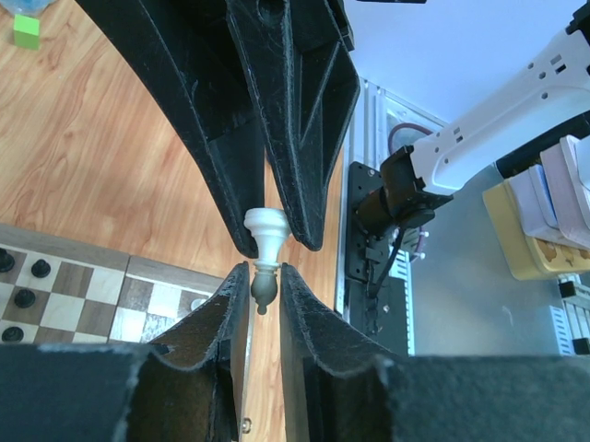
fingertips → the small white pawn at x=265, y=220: 0.8 inches
